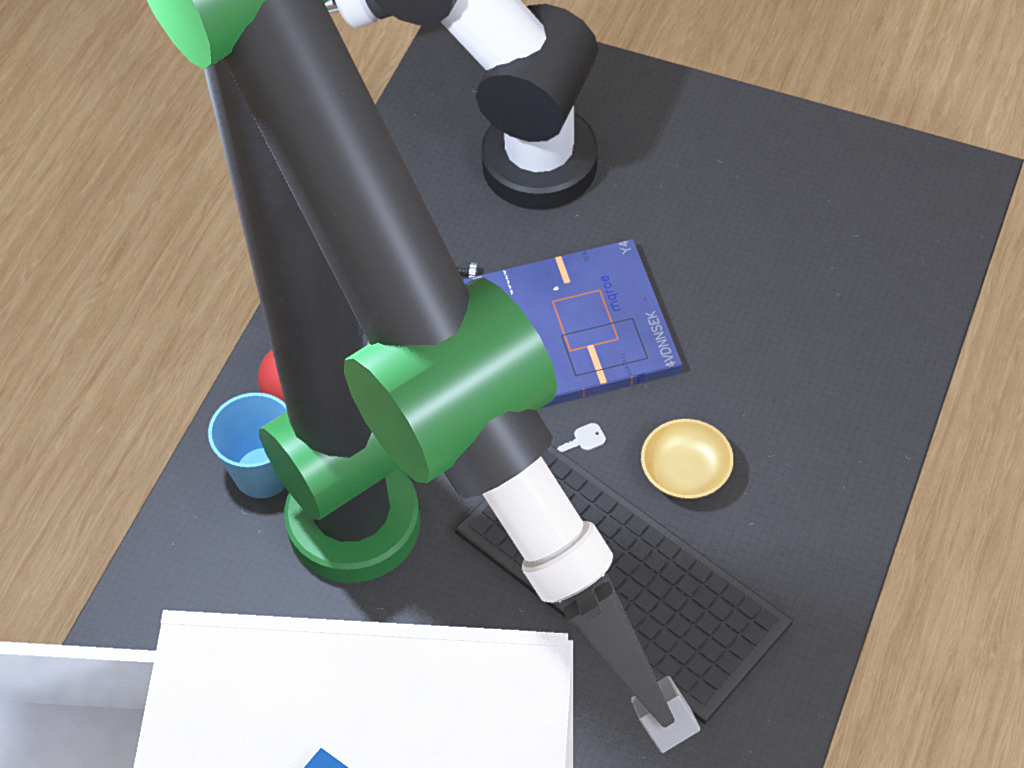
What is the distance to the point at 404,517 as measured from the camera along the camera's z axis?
1.770 m

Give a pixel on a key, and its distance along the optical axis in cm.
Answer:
(585,438), 184.9 cm

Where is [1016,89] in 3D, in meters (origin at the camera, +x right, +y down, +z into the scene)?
(0.829, -0.484, 3.092)

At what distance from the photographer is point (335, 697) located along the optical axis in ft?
3.947

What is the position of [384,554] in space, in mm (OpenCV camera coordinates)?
(-119, 158, 1750)

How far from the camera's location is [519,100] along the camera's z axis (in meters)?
1.883

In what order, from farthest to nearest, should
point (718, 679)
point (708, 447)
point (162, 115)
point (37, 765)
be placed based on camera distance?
point (162, 115), point (708, 447), point (718, 679), point (37, 765)

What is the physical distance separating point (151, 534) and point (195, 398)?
1013mm

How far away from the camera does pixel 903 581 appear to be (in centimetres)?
260.7

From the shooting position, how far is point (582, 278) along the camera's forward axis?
194.1 cm

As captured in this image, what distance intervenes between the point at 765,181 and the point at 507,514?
0.876 m

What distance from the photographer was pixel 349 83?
3.898ft

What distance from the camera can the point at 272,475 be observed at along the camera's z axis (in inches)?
70.23

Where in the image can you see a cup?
(245,443)

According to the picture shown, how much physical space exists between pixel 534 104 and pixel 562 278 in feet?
0.602

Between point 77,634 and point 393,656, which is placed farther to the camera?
point 77,634

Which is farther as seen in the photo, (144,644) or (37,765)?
(144,644)

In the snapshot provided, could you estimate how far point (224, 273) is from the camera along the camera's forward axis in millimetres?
2930

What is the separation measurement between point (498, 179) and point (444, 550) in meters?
0.430
